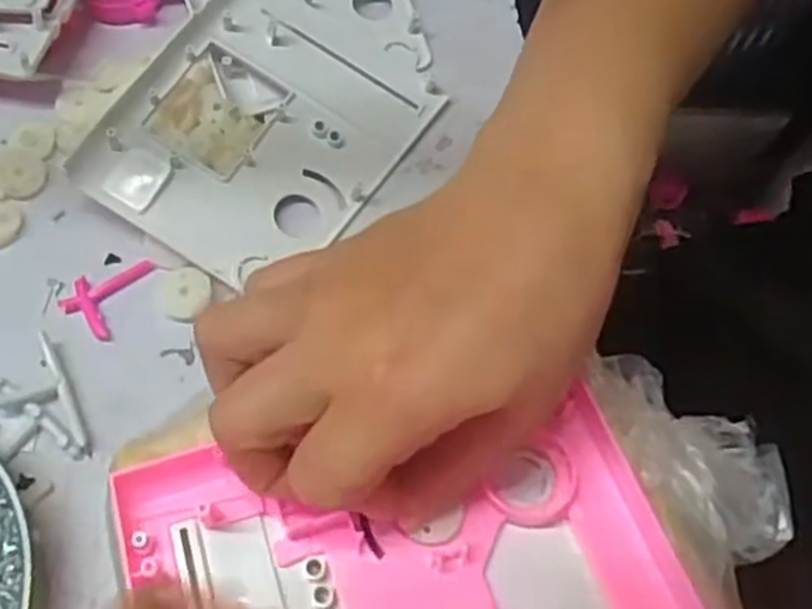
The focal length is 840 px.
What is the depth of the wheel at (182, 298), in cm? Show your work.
Endpoints: (186, 266), (186, 323)
Physical span ~ 2.4 cm
Span in the image = 323 - 266 = 57 px
Depth = focal length * physical span / span in the image = 840 * 2.4 / 57 = 35.4 cm
